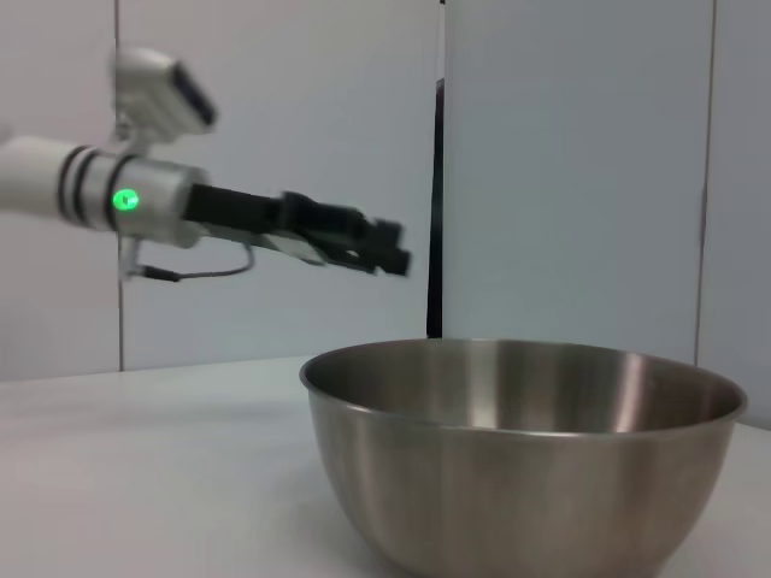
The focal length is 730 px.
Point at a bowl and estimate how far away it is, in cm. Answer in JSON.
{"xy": [518, 458], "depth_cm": 27.0}
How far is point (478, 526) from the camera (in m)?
0.285
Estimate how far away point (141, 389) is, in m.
0.726
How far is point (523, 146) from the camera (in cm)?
85.8
